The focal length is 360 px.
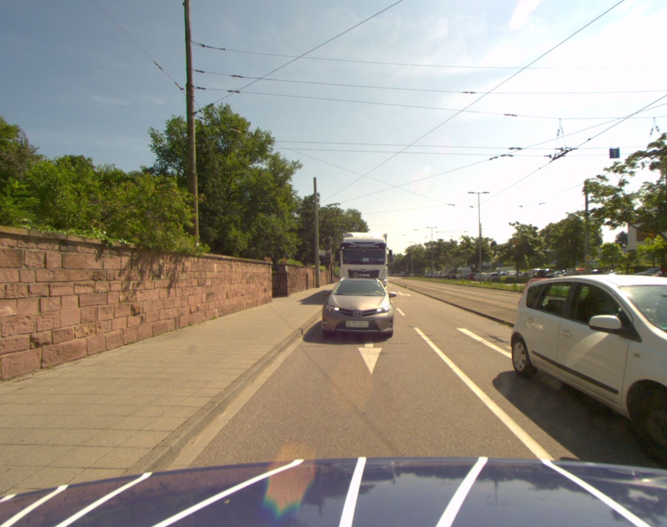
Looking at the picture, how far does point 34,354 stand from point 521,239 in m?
52.5

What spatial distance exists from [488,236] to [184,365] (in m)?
72.7

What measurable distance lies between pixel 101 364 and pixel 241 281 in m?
7.24

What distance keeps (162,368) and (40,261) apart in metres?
2.28

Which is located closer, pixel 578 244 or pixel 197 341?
pixel 197 341

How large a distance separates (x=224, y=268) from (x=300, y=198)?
44793 millimetres

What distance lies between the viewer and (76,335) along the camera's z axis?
6013 mm

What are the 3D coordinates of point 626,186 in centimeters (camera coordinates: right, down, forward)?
(2173, -566, 2496)

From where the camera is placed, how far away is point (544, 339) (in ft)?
14.3

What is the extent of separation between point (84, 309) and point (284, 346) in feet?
11.7

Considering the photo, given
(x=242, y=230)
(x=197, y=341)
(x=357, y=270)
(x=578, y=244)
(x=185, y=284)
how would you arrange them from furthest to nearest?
(x=578, y=244)
(x=242, y=230)
(x=357, y=270)
(x=185, y=284)
(x=197, y=341)

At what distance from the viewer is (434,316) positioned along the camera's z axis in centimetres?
1375

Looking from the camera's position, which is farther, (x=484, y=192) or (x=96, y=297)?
(x=484, y=192)

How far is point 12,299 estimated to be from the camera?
5.04 meters

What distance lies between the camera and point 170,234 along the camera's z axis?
7.97 metres

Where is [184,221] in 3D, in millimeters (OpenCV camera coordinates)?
(-3309, -921, 8479)

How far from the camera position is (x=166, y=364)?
624cm

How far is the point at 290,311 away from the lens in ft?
47.1

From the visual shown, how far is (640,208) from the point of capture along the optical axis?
24539mm

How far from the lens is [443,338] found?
914 centimetres

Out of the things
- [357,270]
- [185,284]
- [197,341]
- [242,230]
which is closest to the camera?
[197,341]

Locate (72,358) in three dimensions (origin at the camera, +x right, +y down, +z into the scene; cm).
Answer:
(-404, 150, 592)

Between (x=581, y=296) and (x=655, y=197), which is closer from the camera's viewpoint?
(x=581, y=296)
